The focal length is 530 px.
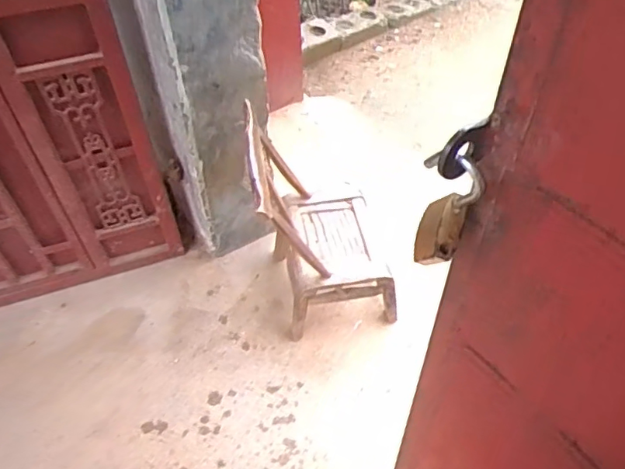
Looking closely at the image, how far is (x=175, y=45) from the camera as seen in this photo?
1355 millimetres

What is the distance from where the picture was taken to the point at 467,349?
0.59 metres

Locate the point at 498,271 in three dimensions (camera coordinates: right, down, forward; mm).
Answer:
(167, 33, 481)

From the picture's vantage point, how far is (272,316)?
5.860ft

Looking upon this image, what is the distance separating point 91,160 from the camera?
159.9 centimetres

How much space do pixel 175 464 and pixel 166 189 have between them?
890mm

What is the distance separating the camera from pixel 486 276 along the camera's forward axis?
49.6 cm

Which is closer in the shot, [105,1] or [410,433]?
[410,433]

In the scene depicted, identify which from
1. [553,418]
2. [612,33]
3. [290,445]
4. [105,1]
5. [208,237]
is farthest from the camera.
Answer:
[208,237]

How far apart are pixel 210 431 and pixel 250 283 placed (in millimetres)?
545

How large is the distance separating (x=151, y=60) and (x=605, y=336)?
1443 millimetres

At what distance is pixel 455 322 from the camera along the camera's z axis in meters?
0.58

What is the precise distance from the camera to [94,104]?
59.46 inches

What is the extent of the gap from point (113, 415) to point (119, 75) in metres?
0.99

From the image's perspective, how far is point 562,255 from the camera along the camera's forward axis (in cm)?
41.2

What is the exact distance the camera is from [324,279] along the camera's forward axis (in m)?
1.54

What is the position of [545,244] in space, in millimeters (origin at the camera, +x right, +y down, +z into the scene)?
(183, 8, 420)

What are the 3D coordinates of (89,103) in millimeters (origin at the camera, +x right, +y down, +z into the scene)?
(-622, -365, 1492)

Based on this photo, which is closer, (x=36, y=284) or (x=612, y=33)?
(x=612, y=33)

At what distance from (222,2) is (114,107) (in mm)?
445

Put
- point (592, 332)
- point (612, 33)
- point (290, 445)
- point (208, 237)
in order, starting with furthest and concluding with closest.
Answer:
1. point (208, 237)
2. point (290, 445)
3. point (592, 332)
4. point (612, 33)

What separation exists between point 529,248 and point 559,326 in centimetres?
7.4

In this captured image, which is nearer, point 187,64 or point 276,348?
point 187,64
